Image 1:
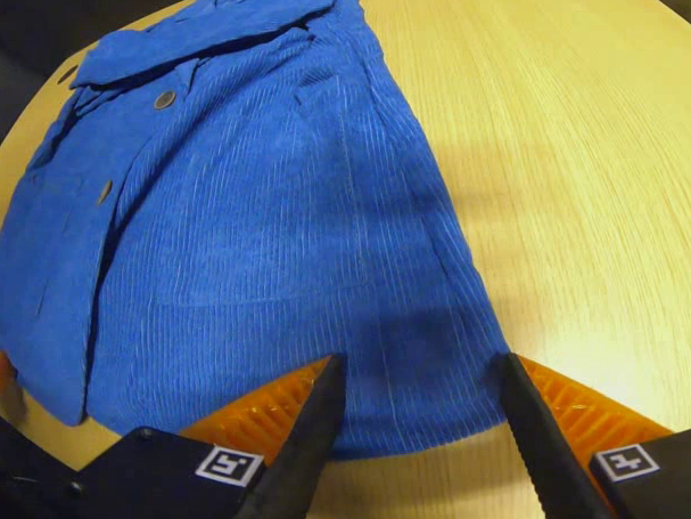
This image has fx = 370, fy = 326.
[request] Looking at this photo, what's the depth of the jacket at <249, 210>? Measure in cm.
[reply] 20.6 centimetres
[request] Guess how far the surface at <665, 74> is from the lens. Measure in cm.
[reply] 18.2 centimetres
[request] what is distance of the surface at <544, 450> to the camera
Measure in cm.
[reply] 8.3 centimetres
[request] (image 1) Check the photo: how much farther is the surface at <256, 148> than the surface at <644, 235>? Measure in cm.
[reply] 7.7 centimetres
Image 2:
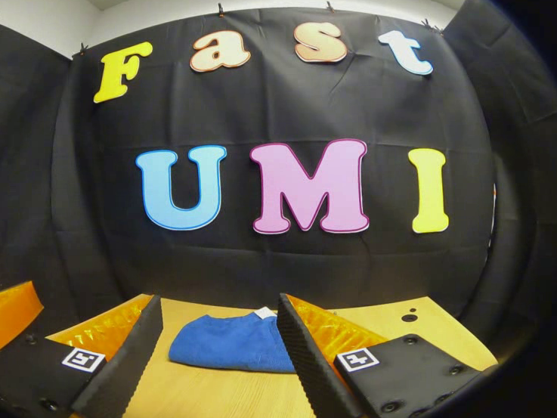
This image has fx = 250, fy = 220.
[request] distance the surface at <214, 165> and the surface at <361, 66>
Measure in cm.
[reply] 70.8 centimetres
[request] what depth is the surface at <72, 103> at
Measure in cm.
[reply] 63.4 centimetres
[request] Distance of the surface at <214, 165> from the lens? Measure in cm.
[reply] 76.4 centimetres
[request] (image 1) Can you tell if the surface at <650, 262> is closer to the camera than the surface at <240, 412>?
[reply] No
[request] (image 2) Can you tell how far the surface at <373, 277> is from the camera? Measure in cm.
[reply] 76.1 centimetres
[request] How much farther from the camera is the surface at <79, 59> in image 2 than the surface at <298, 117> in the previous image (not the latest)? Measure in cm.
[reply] 39.7 centimetres
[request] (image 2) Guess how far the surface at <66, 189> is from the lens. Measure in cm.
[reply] 64.9 centimetres
